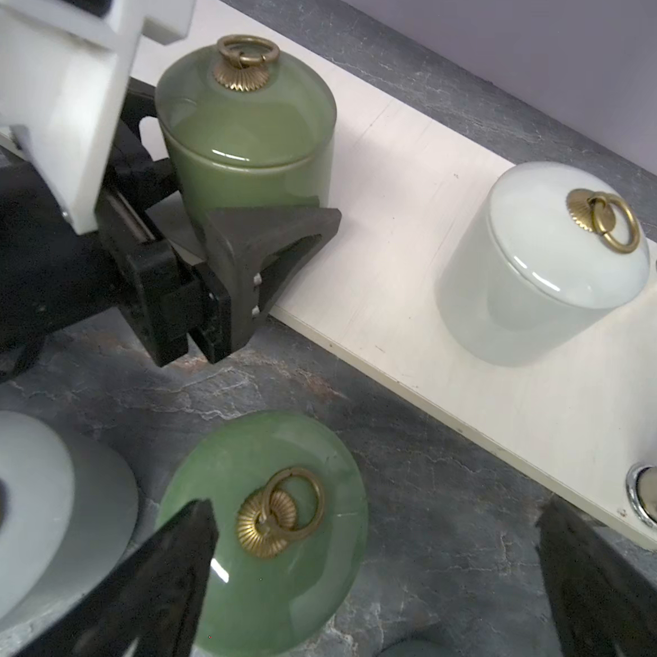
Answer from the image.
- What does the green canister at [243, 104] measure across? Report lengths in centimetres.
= 7
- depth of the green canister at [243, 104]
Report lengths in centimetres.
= 14
